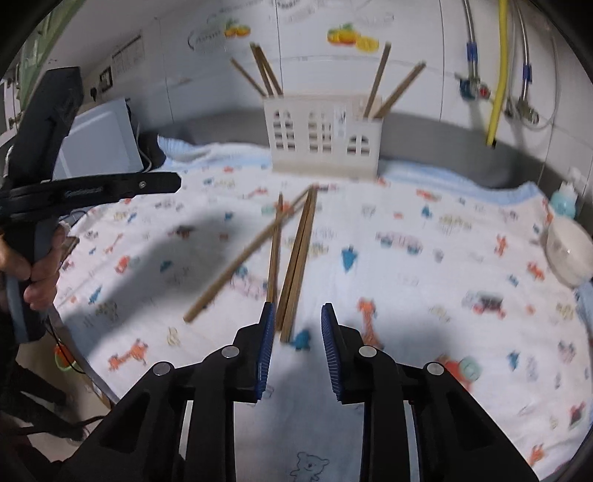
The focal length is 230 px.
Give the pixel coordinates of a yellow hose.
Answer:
(503,71)

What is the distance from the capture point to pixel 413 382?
0.07 meters

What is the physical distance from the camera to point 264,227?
0.28m

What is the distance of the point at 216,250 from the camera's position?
0.25 meters

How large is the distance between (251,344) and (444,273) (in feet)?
0.69

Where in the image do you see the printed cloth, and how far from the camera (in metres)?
(426, 267), 0.211 metres

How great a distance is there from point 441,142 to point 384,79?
0.17 m

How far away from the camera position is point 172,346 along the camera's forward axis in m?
0.16

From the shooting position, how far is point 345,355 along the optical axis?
0.08 meters

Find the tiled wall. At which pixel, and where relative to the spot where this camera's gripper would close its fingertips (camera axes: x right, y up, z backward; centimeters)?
(207, 96), offset (-21.7, 41.6, -30.3)

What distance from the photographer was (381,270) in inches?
8.40

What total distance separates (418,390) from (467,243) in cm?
25.1

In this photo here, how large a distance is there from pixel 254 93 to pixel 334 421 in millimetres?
558

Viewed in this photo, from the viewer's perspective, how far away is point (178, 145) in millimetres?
472

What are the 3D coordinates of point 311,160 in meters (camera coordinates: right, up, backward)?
(0.026, 0.153, -0.362)

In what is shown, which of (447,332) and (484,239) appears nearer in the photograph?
(447,332)

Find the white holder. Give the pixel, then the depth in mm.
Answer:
(323, 136), 326 mm

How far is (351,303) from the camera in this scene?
188 mm

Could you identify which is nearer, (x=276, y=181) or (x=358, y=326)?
(x=358, y=326)

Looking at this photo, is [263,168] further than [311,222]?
Yes

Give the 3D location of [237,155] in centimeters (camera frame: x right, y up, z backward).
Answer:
(-12.8, 21.3, -46.2)

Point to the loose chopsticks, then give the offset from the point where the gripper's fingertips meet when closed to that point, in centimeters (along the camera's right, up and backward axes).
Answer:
(292, 259), offset (-0.4, 2.9, -9.9)
